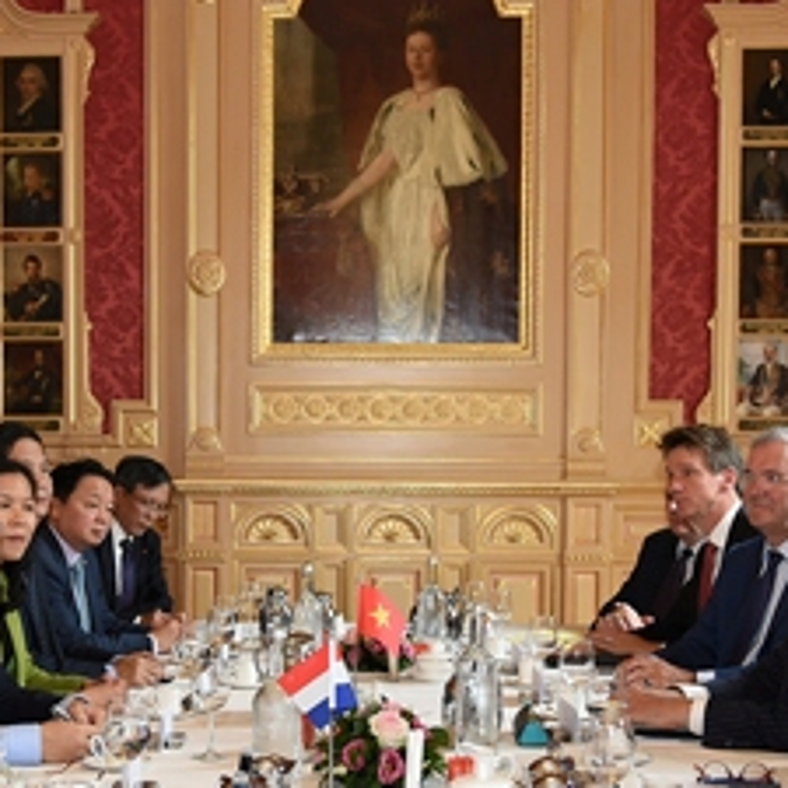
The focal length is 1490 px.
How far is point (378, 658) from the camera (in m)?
5.22
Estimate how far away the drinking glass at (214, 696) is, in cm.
436.3
